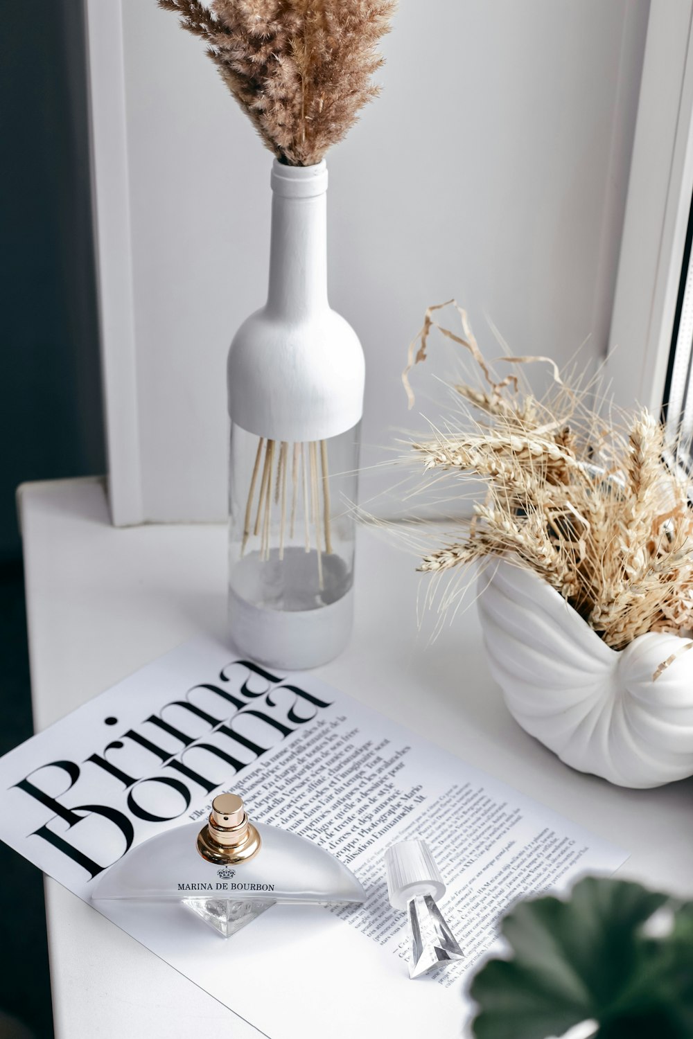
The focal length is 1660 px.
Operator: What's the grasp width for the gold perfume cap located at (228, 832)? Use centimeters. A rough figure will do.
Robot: 3
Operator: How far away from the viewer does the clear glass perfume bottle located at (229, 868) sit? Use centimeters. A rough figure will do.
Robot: 77
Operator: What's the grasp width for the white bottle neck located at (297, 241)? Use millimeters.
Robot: 28
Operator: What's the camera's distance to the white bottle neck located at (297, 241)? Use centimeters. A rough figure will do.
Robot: 84
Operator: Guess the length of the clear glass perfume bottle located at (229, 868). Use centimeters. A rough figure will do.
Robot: 11
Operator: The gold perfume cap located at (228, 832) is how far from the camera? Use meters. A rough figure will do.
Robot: 0.77
